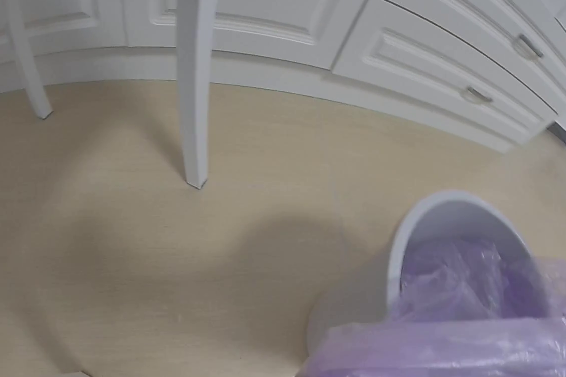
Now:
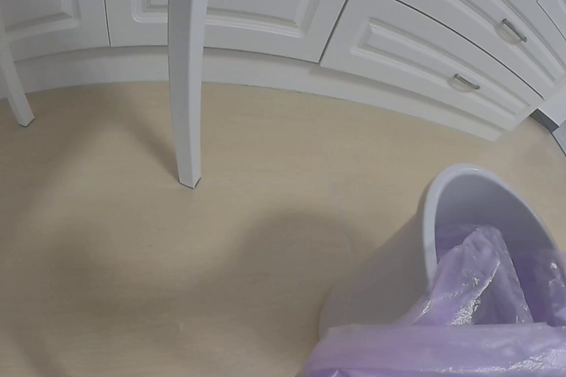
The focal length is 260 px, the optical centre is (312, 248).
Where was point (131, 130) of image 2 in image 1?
[145, 128]
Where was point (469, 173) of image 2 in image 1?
[455, 199]
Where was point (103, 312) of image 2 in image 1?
[110, 300]
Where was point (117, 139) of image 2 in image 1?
[131, 136]
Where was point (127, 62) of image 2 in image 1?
[144, 61]
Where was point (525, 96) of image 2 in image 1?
[539, 111]
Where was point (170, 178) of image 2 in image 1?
[178, 178]
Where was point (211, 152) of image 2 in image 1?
[220, 154]
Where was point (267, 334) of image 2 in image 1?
[259, 331]
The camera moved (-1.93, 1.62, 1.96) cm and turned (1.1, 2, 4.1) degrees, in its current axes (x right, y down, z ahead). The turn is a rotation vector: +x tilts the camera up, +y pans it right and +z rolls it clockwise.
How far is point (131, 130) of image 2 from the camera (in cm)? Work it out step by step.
In image 1: (145, 128)
Lens distortion: too large to triangulate
Depth by eye ≈ 36.6 cm
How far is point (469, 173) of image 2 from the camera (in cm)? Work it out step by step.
In image 1: (455, 199)
Lens distortion: too large to triangulate
Depth by eye ≈ 19.9 cm
